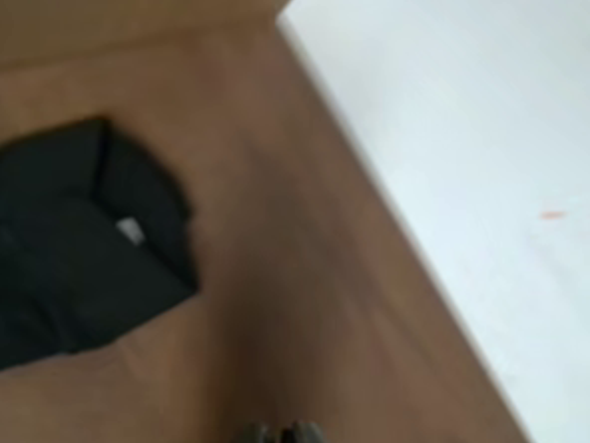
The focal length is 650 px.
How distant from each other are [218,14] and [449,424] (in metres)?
0.50

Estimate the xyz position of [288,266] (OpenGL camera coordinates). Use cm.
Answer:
(-0.7, -4.5, -64.9)

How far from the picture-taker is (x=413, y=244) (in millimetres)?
748

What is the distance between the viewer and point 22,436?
467 mm

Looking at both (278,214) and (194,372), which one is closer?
(194,372)

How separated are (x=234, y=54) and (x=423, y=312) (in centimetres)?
35.6

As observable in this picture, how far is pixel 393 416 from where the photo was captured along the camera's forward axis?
0.64 meters

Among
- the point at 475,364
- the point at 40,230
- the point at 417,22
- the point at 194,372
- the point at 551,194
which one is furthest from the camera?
the point at 475,364

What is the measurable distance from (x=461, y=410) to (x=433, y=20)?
40.0 centimetres

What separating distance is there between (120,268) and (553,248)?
40.4cm

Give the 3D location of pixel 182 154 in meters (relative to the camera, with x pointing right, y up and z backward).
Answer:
(-0.111, 0.066, -0.638)

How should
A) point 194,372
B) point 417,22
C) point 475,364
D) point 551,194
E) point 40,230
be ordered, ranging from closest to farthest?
1. point 40,230
2. point 194,372
3. point 551,194
4. point 417,22
5. point 475,364

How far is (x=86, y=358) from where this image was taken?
0.51 meters

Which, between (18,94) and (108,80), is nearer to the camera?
(18,94)

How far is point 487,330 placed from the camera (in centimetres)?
71.3

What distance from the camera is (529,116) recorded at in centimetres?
59.8

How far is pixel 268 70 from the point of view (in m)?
0.74

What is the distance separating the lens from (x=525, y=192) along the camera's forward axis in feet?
2.05

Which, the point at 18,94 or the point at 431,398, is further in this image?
the point at 431,398

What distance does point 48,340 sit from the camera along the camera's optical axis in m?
0.46

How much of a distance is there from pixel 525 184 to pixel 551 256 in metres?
0.07

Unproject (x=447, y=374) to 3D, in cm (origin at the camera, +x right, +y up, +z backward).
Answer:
(16.3, -16.3, -69.7)

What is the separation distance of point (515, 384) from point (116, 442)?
1.417 feet
